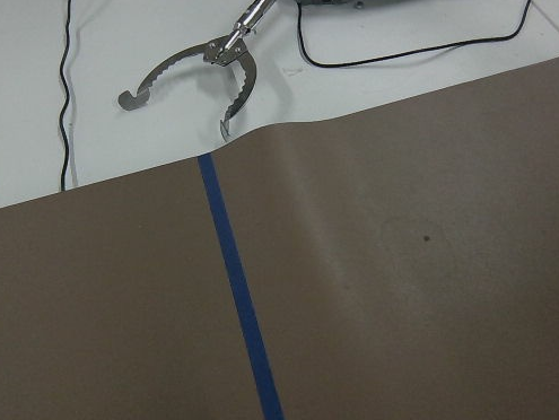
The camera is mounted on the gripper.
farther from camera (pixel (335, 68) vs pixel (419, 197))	Pixel (335, 68)
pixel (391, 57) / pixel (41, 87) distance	39.7 cm
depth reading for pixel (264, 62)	59.1 cm
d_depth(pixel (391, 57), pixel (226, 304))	26.2 cm
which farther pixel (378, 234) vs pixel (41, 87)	Pixel (41, 87)
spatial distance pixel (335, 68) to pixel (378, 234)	29.3 cm
